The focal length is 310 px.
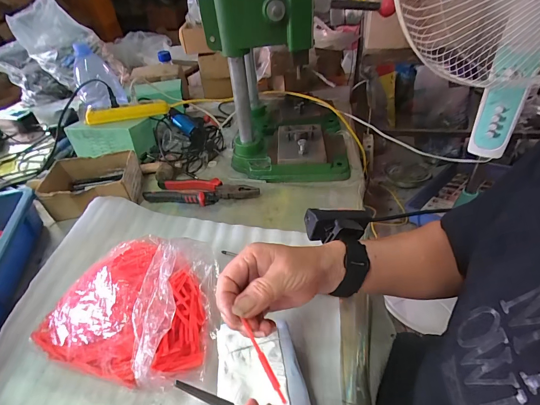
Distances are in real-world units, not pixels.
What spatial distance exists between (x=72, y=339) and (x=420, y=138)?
1.580m

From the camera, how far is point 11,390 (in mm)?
353

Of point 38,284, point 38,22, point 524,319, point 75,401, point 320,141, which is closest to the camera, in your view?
point 524,319

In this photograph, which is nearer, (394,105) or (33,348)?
(33,348)

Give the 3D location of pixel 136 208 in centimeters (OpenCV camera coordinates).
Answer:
(-24.6, 1.1, 56.7)

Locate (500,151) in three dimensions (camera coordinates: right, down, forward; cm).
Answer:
(47.1, -10.5, 63.0)

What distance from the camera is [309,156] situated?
635 millimetres

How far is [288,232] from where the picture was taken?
52.3cm

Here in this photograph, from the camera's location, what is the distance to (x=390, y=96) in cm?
174.2

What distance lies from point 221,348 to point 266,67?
2.936 feet

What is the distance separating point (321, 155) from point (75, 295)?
48.3cm

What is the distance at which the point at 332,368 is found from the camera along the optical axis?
1.175ft

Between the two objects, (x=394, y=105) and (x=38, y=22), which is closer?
(x=38, y=22)

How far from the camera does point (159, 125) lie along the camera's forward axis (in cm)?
79.6

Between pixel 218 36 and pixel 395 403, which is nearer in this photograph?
pixel 395 403

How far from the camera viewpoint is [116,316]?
1.080 feet

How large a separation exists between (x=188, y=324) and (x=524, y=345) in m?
0.332

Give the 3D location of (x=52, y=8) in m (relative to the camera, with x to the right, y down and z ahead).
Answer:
(-0.673, -0.603, 0.955)

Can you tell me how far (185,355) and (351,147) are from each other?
1.915 feet

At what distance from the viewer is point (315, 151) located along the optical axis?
646 millimetres

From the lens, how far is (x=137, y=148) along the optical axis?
719 millimetres

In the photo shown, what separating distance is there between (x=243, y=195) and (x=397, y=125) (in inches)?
61.23

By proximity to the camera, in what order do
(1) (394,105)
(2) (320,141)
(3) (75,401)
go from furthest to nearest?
(1) (394,105) → (2) (320,141) → (3) (75,401)
